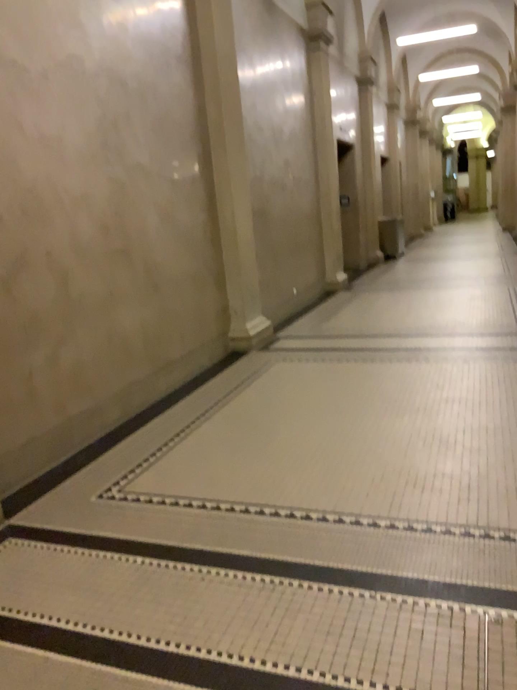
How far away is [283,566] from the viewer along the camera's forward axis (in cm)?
233

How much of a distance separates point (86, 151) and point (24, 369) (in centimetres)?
163

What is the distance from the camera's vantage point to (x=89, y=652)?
197 cm

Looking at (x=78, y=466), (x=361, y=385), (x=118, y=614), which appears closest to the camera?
(x=118, y=614)

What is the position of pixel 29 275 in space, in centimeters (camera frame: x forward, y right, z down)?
(356, -140, -38)

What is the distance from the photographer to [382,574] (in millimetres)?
2219

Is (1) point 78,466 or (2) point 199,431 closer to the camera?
(1) point 78,466

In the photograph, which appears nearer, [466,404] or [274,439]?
[274,439]

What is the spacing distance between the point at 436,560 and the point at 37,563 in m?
1.68

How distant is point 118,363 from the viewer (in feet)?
14.7

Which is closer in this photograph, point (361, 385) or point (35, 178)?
point (35, 178)

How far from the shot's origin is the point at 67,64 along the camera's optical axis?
389 centimetres

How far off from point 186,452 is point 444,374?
2.15 meters

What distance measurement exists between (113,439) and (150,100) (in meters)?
2.90

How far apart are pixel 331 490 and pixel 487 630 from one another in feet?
3.58

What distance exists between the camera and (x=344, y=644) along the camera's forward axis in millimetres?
1887

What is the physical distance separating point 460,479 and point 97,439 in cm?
233

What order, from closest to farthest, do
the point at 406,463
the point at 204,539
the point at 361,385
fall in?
the point at 204,539 < the point at 406,463 < the point at 361,385

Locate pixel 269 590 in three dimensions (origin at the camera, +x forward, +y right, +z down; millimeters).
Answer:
(2182, 45, 954)

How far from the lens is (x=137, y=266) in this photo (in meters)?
4.71

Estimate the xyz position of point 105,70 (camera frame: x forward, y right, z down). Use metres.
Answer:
(4.30, -1.13, -1.99)

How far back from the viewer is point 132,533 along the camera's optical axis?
2.69 meters

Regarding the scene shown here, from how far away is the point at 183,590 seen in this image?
7.36ft
